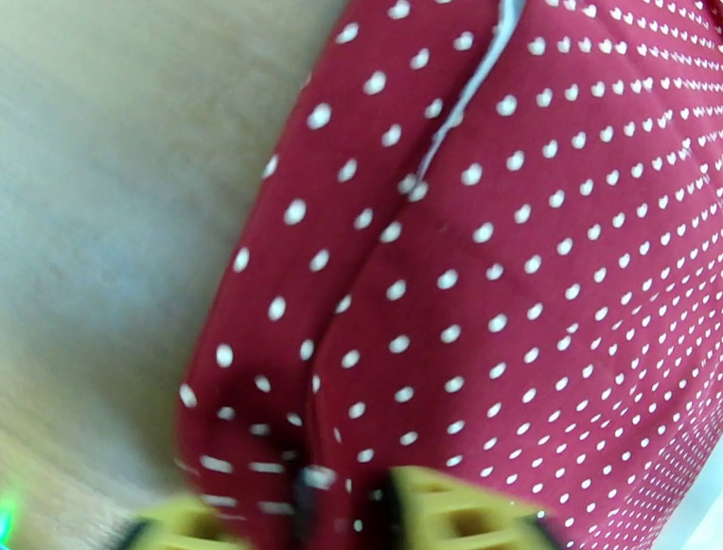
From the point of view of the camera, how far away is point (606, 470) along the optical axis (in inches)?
5.21

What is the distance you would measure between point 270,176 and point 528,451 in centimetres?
11.2

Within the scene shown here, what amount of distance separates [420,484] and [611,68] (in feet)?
0.403

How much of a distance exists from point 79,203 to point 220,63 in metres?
0.042

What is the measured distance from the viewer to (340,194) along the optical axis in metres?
0.080

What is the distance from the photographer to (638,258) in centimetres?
10.4

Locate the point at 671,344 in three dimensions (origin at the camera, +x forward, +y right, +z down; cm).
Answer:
(12.2, 12.9, 2.7)

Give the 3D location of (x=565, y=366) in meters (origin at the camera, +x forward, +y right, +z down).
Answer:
(0.106, 0.062, 0.027)

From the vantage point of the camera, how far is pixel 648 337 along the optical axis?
11.7cm

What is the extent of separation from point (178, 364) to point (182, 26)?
7.5 centimetres

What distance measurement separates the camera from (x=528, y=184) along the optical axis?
0.291 feet

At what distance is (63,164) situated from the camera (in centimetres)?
6.5

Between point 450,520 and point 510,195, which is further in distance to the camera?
point 510,195

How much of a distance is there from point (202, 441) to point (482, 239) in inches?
3.10

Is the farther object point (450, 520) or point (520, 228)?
point (520, 228)

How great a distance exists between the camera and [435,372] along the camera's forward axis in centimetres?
9.4

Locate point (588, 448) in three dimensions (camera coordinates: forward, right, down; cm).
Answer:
(12.4, 8.9, 6.6)

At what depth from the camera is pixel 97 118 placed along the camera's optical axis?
0.065m

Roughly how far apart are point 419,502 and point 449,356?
37 mm

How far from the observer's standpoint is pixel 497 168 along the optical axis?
0.086 metres

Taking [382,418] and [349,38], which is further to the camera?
[382,418]
